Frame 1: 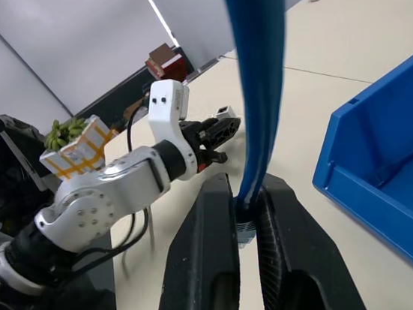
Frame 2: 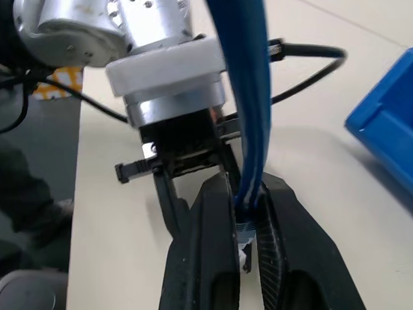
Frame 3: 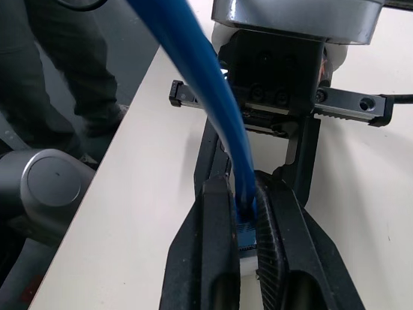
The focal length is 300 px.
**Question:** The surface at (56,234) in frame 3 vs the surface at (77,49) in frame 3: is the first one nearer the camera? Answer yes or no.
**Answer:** Yes

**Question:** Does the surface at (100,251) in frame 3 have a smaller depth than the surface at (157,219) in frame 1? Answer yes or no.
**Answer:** Yes

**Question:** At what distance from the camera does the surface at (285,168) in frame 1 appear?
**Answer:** Approximately 329 mm

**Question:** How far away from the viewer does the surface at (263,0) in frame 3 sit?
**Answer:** Approximately 74 mm

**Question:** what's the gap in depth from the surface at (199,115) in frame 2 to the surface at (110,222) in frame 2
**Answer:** Approximately 66 mm

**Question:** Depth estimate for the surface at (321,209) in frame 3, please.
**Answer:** Approximately 169 mm

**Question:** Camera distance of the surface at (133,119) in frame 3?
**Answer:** Approximately 213 mm

